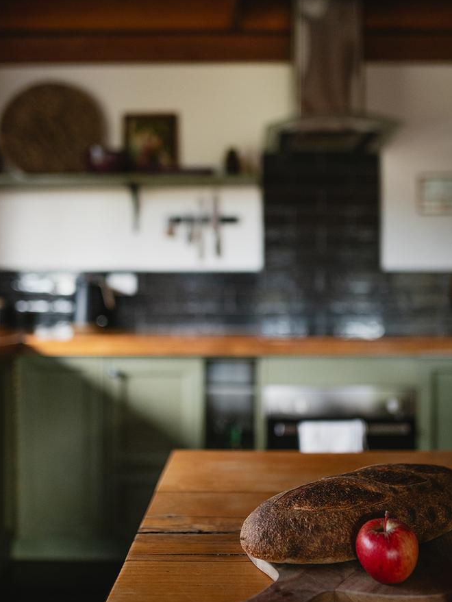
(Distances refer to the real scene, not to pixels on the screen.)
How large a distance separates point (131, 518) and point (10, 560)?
1.92 feet

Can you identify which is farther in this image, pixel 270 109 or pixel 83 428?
pixel 270 109

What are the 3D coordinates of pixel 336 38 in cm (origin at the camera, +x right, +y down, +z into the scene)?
(59, -139, 314)

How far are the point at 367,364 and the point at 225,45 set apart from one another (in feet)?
6.70

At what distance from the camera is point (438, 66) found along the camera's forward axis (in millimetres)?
3432

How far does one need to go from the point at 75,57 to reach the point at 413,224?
86.2 inches

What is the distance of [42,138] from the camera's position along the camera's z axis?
136 inches

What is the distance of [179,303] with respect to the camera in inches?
136

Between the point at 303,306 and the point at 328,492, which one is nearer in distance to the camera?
the point at 328,492

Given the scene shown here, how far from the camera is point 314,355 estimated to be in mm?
2659

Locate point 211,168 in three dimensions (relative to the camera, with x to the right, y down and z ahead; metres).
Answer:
(-0.08, -0.74, 3.32)

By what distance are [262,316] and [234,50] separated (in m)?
1.55

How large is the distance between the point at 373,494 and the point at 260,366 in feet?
6.29

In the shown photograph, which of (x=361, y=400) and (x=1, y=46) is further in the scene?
(x=1, y=46)

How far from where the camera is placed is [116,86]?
11.4 feet

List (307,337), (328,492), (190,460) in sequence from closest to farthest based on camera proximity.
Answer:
(328,492)
(190,460)
(307,337)

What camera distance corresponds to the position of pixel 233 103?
3.45m

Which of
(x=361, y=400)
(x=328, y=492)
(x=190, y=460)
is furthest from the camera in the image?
(x=361, y=400)

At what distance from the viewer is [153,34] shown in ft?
11.3

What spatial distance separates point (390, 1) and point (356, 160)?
3.05ft

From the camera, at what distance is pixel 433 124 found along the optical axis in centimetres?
342

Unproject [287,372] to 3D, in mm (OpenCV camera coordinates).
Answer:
(282, 324, 2675)

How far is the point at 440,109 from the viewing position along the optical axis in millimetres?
3430
